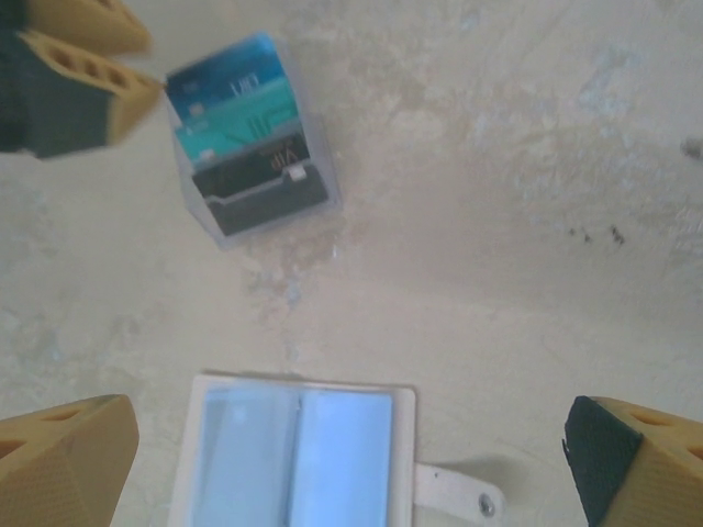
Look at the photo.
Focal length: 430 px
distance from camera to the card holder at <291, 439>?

11.0 inches

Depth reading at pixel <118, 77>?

8.4 inches

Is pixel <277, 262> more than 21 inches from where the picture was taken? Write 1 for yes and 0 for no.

0

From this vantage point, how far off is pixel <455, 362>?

10.6 inches

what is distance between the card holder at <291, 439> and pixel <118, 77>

9.1 inches

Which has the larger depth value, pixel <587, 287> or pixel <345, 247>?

pixel <345, 247>

